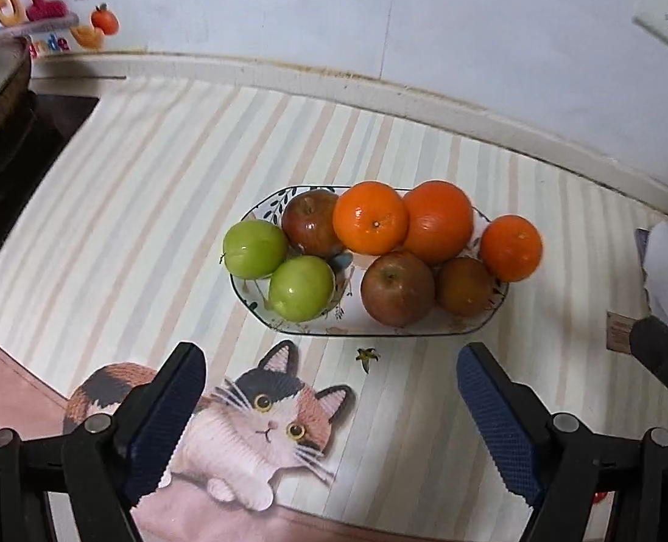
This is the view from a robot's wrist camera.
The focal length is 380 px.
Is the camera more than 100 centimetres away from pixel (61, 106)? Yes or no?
no
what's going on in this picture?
a two-fingered gripper is facing a patterned dish of assorted fruit on a striped kitchen surface, with a cat-shaped picture nearby.
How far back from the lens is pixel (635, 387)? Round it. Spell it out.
thirty-two centimetres
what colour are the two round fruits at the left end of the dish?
they're green.
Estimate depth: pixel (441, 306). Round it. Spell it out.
thirty-three centimetres
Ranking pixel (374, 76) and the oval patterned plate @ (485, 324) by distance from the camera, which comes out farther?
pixel (374, 76)
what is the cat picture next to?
it's next to the left gripper finger.
